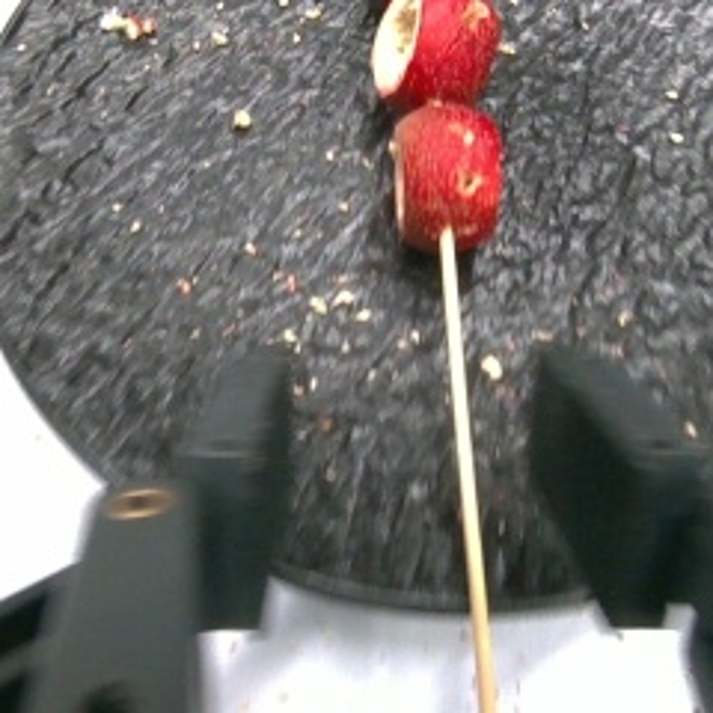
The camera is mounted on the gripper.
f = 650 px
Question: Estimate depth: the fruit at <447, 141>. Round it. Say it as you would aloud.
Answer: Twelve centimetres.

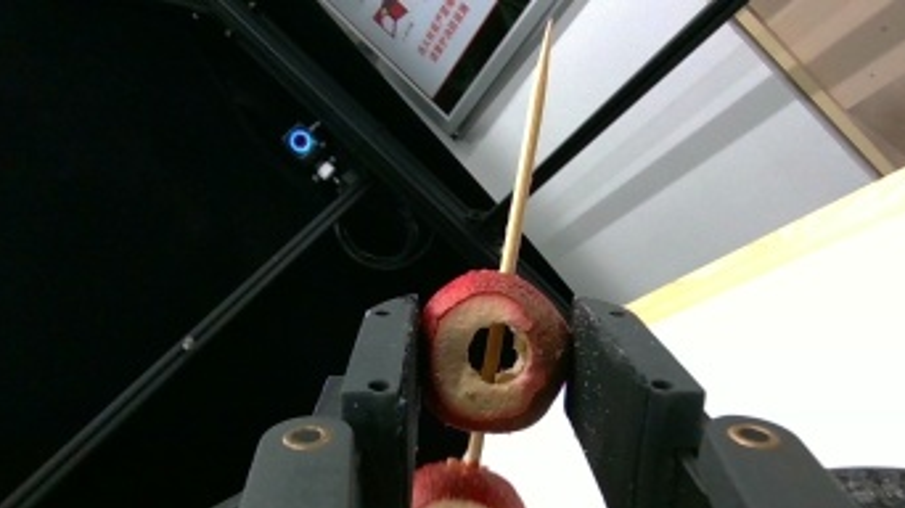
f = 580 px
Question: Estimate depth: the fruit at <485, 297>. Round it. Say it as you would aloud.
Answer: Eleven centimetres.

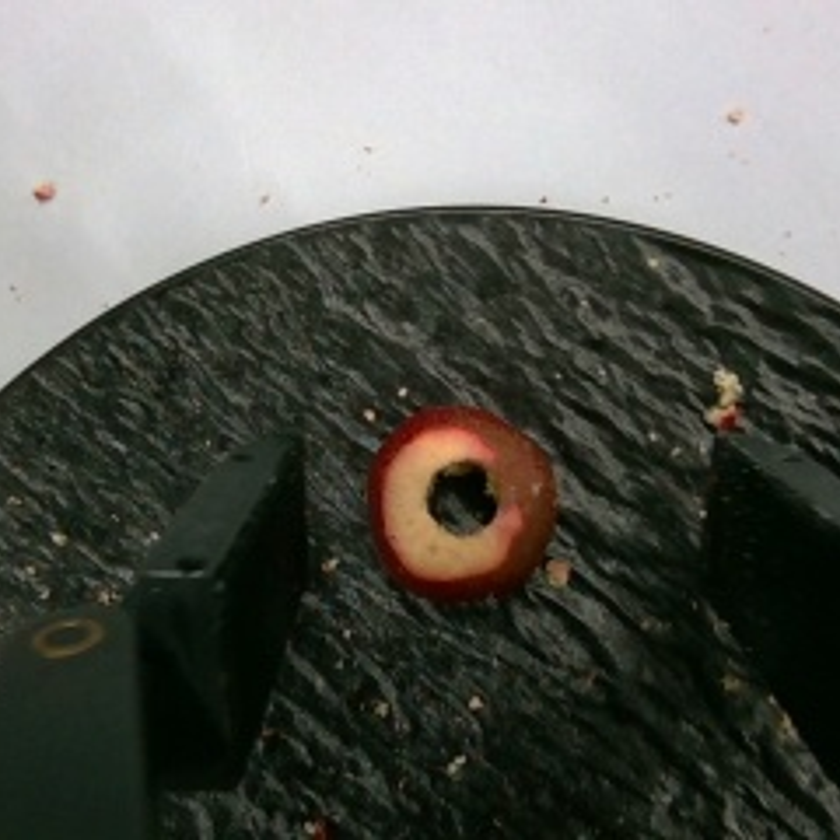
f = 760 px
Question: Estimate depth: the fruit at <460, 474>. Round it. Say it as you would aloud.
Answer: Eleven centimetres.

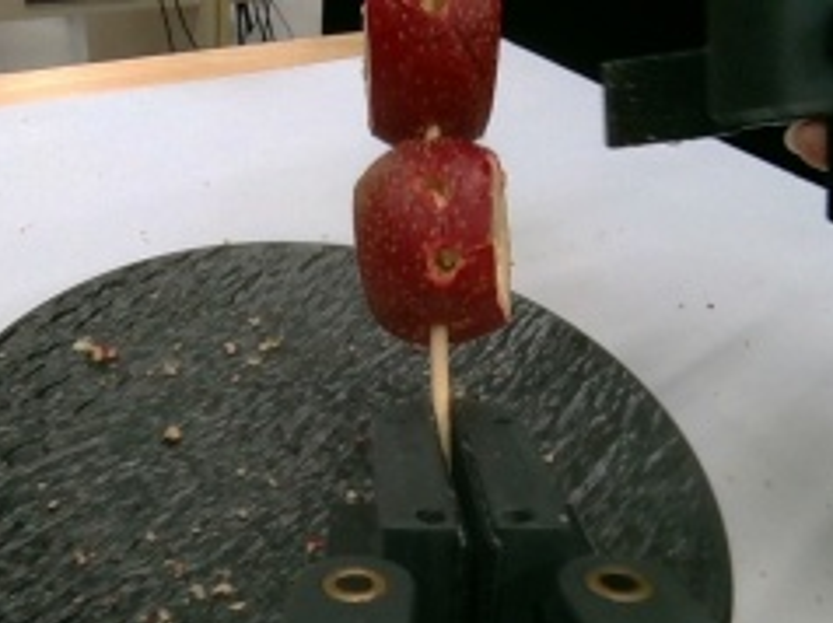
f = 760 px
Question: Estimate depth: the fruit at <428, 190>. Round it. Say it as you would aloud.
Answer: Ten centimetres.

